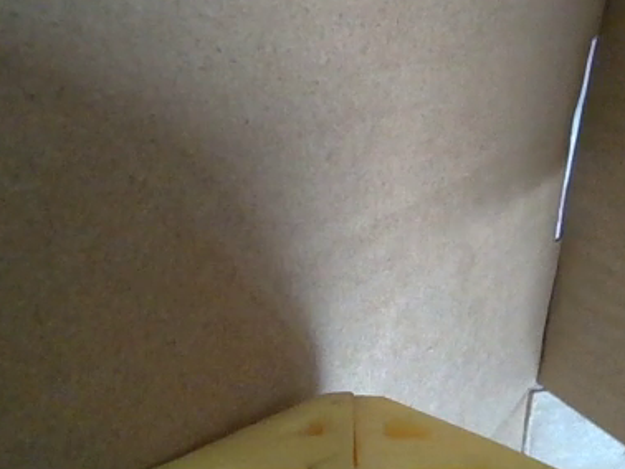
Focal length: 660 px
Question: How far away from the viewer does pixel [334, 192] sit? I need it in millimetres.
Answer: 88 mm

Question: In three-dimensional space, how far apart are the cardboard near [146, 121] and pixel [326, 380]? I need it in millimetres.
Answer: 54 mm

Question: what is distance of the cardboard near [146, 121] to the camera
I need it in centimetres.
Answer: 6.1 cm

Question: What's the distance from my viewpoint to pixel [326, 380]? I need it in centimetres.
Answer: 10.0 cm

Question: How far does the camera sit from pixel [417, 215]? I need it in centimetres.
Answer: 10.8 cm

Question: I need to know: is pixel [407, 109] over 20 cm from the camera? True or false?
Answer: False

